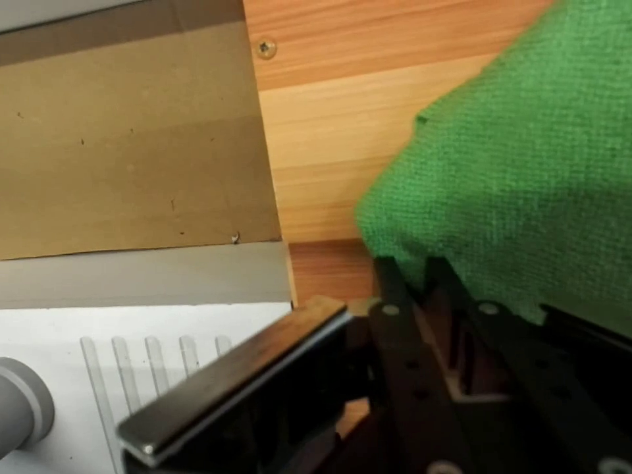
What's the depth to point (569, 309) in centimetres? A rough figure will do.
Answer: ~12 centimetres.
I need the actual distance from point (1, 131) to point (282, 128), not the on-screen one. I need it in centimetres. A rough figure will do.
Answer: ~25 centimetres.
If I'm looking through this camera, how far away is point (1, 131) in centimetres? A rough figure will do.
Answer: ~33 centimetres.
